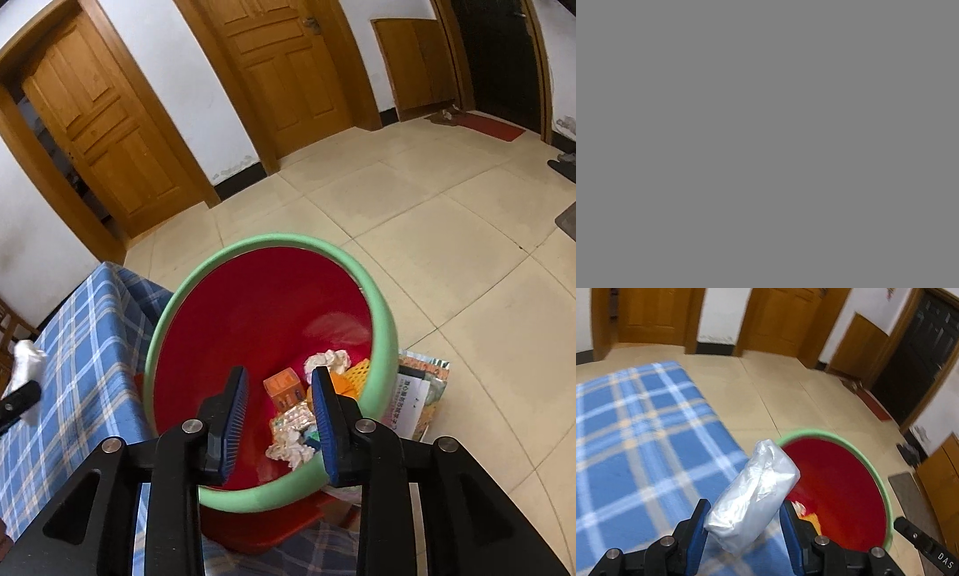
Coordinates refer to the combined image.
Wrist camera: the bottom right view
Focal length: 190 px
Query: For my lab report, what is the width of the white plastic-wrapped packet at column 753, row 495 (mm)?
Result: 31 millimetres.
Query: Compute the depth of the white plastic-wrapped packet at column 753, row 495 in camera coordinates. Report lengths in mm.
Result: 101 millimetres.
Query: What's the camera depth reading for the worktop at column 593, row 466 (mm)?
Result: 156 millimetres.
